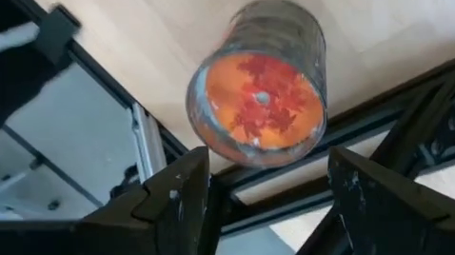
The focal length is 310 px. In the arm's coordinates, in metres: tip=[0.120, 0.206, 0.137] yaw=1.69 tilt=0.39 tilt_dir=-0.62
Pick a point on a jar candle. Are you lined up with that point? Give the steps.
Jar candle: at (259, 84)
Going straight down, the gripper lands at: (288, 80)
Error right in the image ≈ -0.014 m
Error up in the image ≈ -0.005 m
Image right, in the arm's axes = (cos(yaw), sin(yaw)) = (cos(1.69), sin(1.69)) = (-0.119, 0.993)
Image up, in the arm's axes = (-sin(yaw), cos(yaw)) = (-0.993, -0.119)
Move = error right * image right + error up * image up = -0.014 * (-0.119, 0.993) + (-0.005) * (-0.993, -0.119) = (0.007, -0.013) m
Goal = tip + move = (0.120, 0.206) + (0.007, -0.013) = (0.127, 0.193) m
Length of the move = sqrt(0.007^2 + (-0.013)^2) = 0.015 m
Lined up (within 0.02 m)? 0.015 < 0.02, so yes
